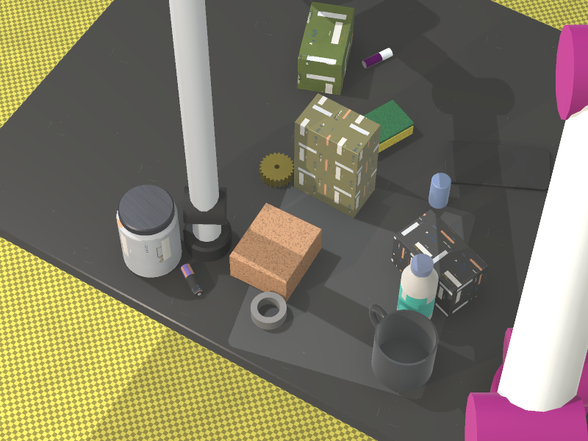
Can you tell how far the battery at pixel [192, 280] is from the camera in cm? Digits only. 199
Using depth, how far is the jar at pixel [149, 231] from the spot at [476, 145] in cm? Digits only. 54
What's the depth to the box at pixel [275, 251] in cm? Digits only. 197
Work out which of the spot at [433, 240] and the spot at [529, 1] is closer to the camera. spot at [433, 240]
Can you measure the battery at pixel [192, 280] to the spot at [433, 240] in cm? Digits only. 35
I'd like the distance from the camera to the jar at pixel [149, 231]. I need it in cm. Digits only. 191
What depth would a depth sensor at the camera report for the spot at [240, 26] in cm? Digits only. 227
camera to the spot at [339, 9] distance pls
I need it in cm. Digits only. 219
